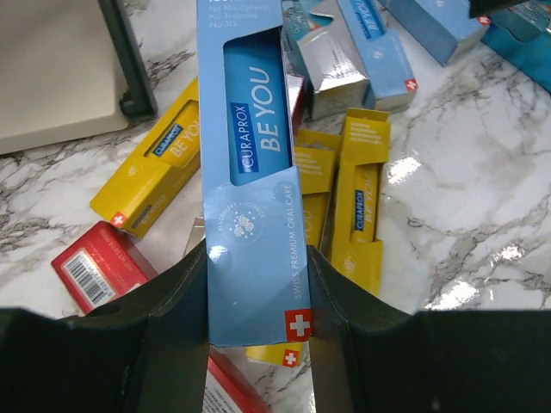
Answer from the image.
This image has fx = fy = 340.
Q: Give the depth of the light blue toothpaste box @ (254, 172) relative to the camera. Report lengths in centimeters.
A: 13.3
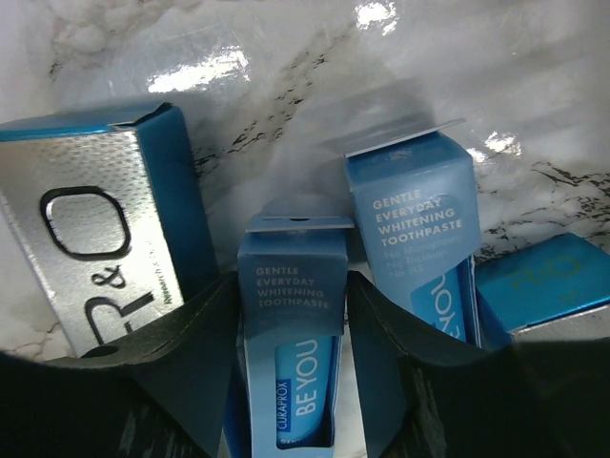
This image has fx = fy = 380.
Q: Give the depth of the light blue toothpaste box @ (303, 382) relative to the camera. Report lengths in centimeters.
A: 15.9
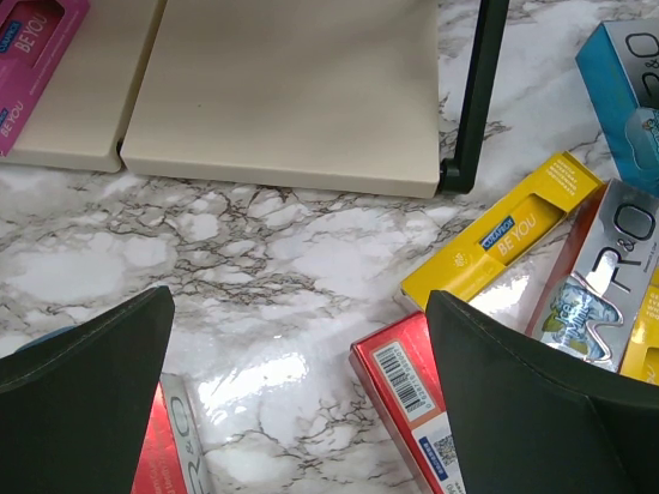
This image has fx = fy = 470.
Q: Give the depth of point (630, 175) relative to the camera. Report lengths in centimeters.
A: 36.0
